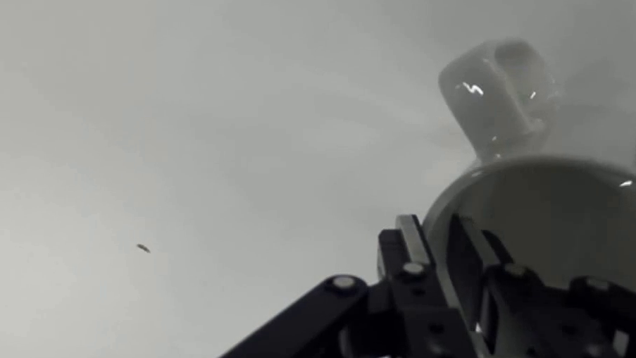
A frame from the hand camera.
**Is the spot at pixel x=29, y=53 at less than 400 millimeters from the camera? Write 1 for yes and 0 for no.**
1

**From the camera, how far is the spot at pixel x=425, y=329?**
3.7 inches

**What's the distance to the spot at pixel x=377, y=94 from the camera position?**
9.3 inches

